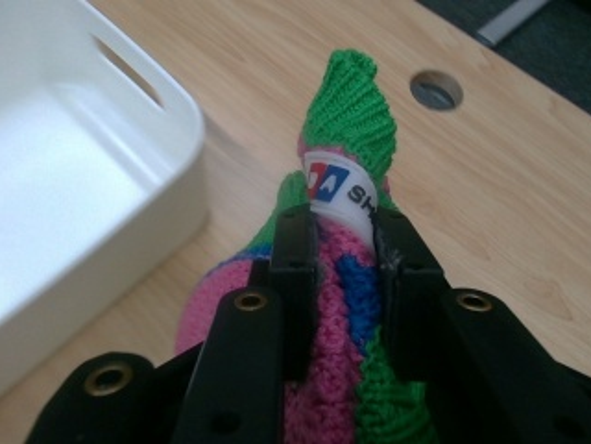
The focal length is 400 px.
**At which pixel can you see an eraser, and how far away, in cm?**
Eraser not visible

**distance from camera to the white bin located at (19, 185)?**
29.1 centimetres

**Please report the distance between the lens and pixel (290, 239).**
8.7 centimetres

